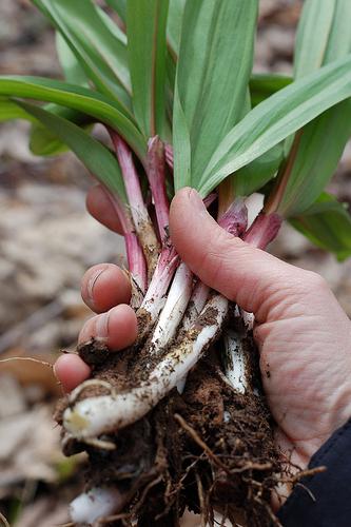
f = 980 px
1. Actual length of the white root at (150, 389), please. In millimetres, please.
Approx. 70 millimetres.
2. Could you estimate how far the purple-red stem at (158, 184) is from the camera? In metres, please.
Approx. 0.41 metres.
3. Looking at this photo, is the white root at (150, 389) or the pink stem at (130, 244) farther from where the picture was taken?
The pink stem.
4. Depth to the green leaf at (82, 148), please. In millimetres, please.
Approx. 428 millimetres.
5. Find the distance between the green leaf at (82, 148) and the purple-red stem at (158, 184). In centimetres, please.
Approx. 4 centimetres.
